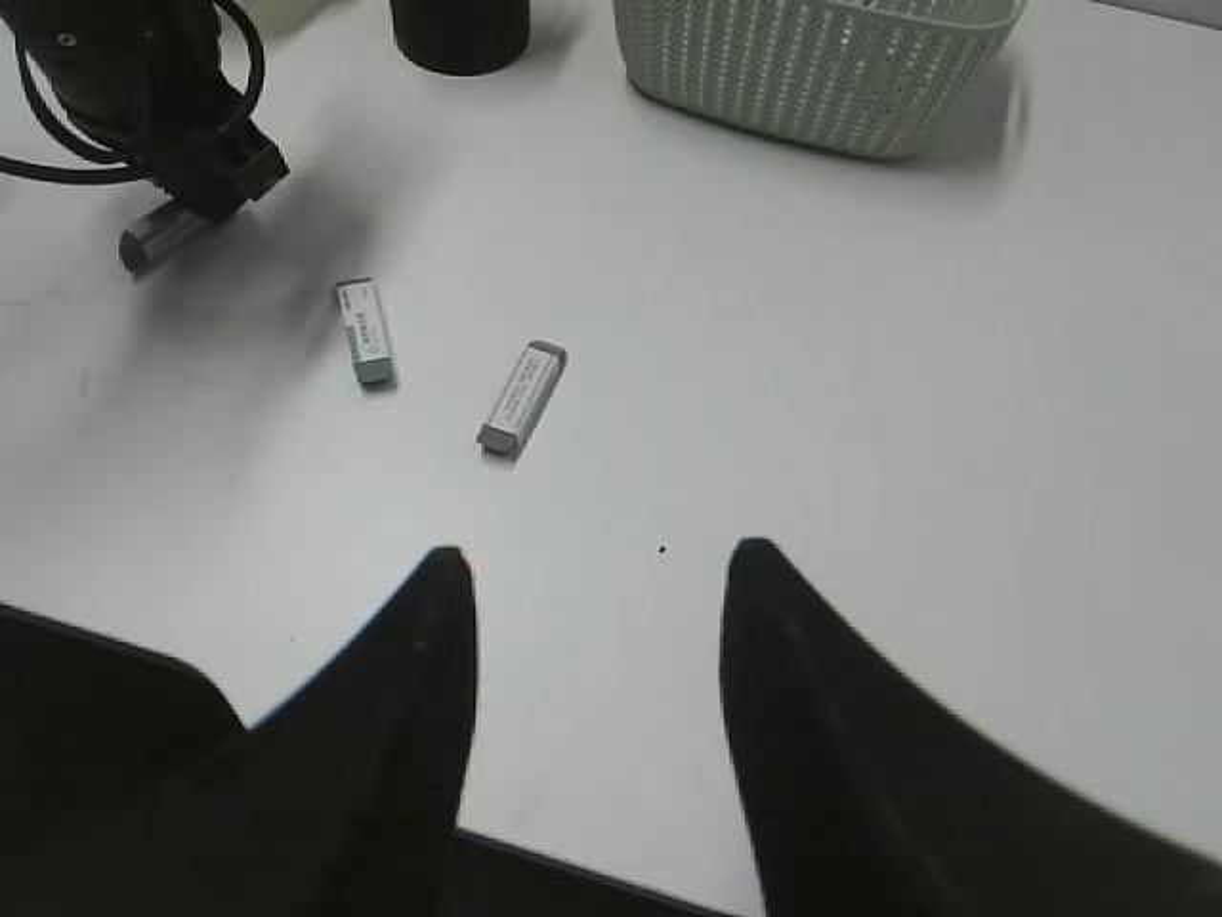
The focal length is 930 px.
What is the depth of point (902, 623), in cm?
34.7
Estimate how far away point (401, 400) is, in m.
0.387
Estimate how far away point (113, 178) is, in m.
0.380
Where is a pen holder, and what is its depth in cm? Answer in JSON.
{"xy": [461, 31], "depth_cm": 49.0}
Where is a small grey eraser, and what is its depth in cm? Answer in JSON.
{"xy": [159, 234], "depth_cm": 40.3}
